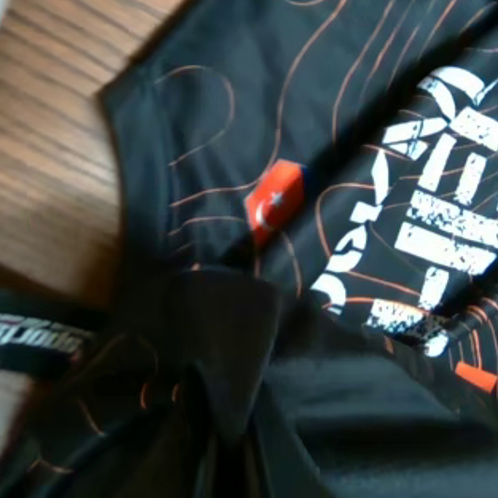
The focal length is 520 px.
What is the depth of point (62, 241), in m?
0.177
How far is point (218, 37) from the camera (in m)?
0.183
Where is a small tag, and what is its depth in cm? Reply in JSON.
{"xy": [24, 333], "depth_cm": 17.5}
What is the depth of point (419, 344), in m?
0.220
